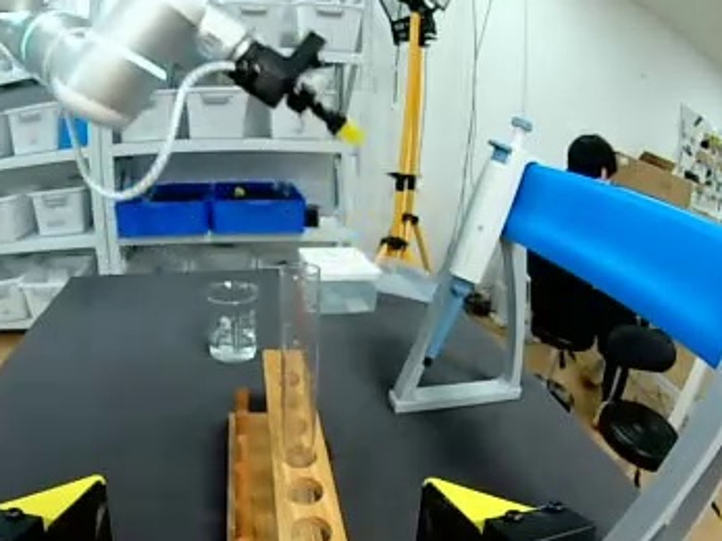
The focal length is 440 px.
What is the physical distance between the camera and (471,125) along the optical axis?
2.610m

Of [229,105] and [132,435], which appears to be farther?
[229,105]

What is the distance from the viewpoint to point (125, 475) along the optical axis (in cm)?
30.5

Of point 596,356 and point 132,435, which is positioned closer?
point 132,435

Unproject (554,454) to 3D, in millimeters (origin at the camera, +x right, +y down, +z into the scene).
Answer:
(211, 178, 398)

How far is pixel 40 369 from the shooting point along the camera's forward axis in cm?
42.5

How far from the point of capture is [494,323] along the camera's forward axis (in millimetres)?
2620

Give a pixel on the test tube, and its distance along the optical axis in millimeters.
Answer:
[300, 354], 219 millimeters

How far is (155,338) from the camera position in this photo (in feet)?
1.758

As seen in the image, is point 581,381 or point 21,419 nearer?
point 21,419

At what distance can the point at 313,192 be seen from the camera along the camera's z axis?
249.5 centimetres

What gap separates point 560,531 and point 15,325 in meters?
2.437

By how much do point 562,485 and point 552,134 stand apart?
296.8 cm

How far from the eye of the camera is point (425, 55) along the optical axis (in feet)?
7.902

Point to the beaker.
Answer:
[231, 321]

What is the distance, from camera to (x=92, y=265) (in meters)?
1.941

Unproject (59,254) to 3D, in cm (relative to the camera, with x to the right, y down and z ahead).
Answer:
(-157.5, -13.1, 193.5)

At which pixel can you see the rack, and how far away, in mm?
[290,531], 196 mm

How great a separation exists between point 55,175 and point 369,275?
7.164 feet

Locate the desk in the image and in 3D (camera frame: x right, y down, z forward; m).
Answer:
[113, 427], at (-0.238, 0.151, 0.358)

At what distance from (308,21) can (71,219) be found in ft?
4.652
